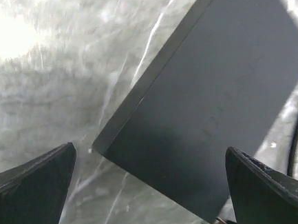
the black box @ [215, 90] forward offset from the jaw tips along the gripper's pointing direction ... 1.7 inches
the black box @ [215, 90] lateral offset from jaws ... 1.6 inches right
